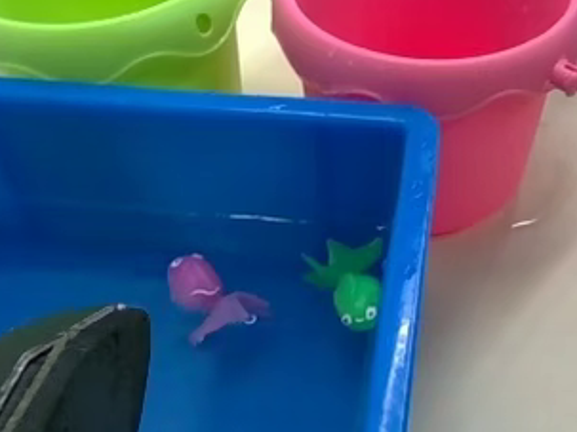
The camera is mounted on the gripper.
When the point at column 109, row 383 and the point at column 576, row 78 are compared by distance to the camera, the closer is the point at column 109, row 383.
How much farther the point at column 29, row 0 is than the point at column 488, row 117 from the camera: 7.7 centimeters.
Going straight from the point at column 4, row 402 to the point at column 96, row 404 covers 1.3 centimeters.
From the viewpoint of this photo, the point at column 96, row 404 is 8.0 centimeters away.
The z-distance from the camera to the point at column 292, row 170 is 25.0 centimeters.
